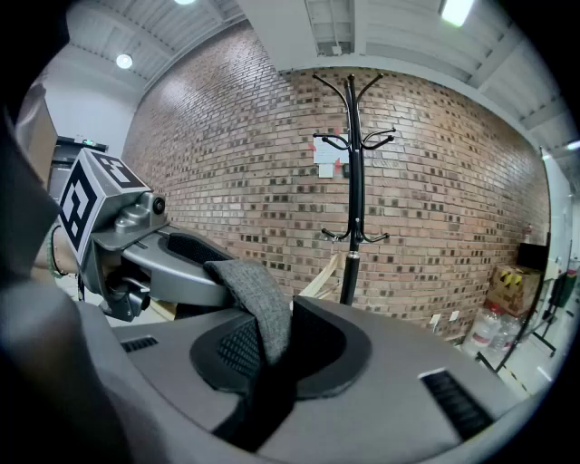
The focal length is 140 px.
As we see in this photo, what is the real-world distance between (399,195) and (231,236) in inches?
47.98

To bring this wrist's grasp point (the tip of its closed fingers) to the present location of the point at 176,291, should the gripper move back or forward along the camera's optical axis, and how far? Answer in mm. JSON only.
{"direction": "back", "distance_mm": 31}

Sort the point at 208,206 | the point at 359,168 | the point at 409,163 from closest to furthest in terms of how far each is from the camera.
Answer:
the point at 359,168 → the point at 409,163 → the point at 208,206

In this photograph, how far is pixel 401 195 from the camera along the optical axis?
2.287 feet

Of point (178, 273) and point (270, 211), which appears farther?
point (270, 211)

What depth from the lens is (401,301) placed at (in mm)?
731

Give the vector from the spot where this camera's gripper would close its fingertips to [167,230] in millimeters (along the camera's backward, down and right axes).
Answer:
(-19, -54, -133)

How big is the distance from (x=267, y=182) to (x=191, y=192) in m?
0.83

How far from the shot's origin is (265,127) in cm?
88.4

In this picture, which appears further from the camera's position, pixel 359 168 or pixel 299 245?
pixel 299 245

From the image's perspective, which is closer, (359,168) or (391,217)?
(359,168)

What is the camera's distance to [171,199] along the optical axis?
48.95 inches

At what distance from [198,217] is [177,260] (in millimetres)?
1300

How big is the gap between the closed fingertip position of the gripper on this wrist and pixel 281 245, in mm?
827

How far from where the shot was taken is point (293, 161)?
0.86 m

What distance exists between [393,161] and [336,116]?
48.7 centimetres

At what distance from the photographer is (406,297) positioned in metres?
0.72

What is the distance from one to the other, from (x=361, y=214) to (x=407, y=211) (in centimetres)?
56.6

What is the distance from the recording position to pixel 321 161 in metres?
0.81

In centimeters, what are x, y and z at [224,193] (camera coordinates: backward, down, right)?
(-102.7, -31.1, -52.7)

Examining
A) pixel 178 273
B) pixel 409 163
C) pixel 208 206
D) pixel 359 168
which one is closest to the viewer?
pixel 178 273

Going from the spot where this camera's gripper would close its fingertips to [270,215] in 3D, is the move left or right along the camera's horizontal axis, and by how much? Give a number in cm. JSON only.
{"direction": "left", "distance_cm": 12.3}

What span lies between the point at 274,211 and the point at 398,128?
1.05 meters

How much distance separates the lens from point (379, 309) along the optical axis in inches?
30.66

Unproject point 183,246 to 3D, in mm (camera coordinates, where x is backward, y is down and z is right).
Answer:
(-131, 16, -119)

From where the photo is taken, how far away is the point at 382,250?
29.80 inches

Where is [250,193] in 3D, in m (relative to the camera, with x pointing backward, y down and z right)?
(-0.963, -0.281, -0.284)
